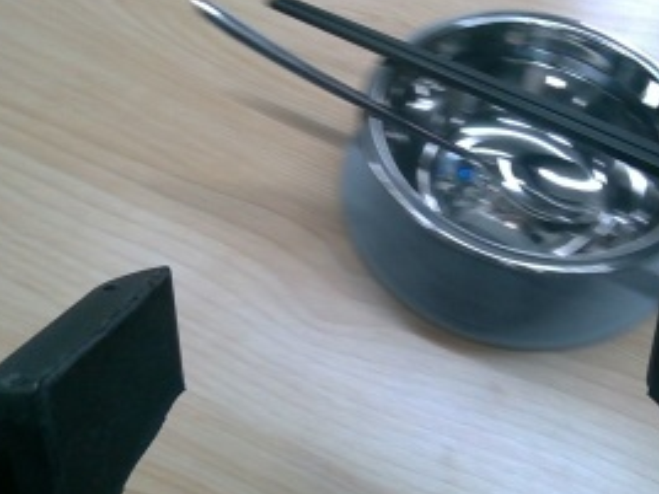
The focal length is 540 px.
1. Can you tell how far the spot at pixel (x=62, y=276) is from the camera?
The camera is separated from the spot at pixel (x=62, y=276) by 23.2 cm.
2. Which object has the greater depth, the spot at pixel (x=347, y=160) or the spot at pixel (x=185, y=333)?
Depth comparison of the spot at pixel (x=347, y=160) and the spot at pixel (x=185, y=333): the farther is the spot at pixel (x=347, y=160).
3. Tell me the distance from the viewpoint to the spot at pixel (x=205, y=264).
The image puts the spot at pixel (x=205, y=264) at a depth of 23.3 cm.
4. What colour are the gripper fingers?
Black or very dark
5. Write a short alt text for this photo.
A shiny bowl with utensils in and across it sits on a table, with dark gripper fingers at the photo's edges.
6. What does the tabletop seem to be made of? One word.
Wood
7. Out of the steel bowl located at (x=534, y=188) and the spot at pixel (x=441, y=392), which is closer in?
Between the steel bowl located at (x=534, y=188) and the spot at pixel (x=441, y=392), the lens is nearest to the spot at pixel (x=441, y=392).
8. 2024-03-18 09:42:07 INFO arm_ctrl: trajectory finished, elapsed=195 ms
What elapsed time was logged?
The logged elapsed time was 195 ms.
